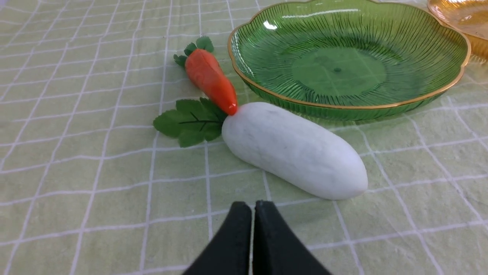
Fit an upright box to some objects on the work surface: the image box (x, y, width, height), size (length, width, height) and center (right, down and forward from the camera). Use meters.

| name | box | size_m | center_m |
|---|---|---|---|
| white radish | [222, 102, 146, 98] | [0.117, 0.039, 0.049] | [0.037, 0.015, 0.272] |

